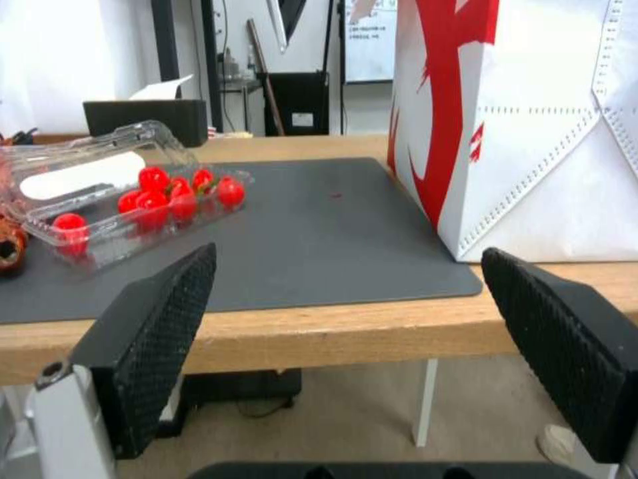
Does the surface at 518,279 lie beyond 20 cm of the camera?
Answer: no
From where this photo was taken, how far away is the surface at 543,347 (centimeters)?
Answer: around 8.7 cm
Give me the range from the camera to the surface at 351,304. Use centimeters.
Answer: around 22.8 cm
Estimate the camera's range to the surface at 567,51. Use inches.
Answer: around 8.8 in
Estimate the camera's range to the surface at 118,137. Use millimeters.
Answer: around 427 mm
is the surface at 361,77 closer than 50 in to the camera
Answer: no
